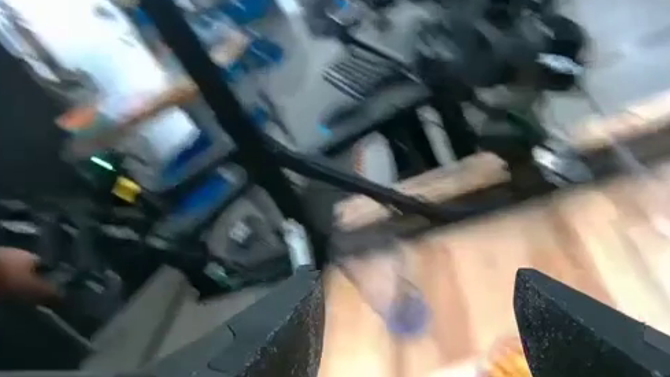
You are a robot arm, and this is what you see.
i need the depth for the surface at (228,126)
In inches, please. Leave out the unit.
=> 26.9
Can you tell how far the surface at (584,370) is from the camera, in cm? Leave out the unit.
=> 6.9
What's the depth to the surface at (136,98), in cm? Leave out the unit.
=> 272.8
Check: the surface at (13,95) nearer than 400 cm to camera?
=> yep
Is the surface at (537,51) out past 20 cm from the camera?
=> yep
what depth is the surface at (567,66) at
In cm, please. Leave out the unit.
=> 47.0
